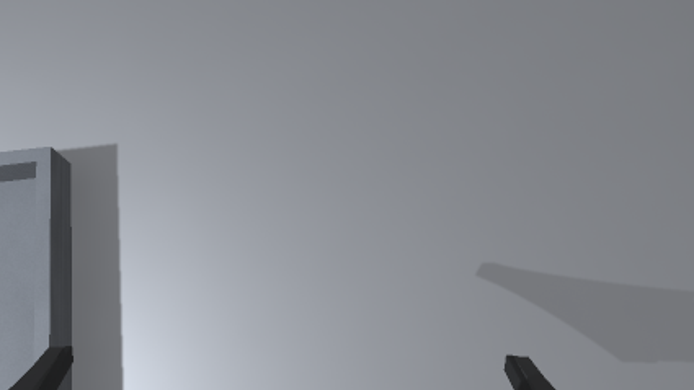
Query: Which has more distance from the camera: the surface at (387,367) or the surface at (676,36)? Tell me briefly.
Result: The farther one is the surface at (676,36).
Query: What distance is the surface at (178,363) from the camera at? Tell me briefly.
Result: Looks like 26.0 cm.
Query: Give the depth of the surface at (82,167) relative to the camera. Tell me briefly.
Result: Close to 28.1 cm.
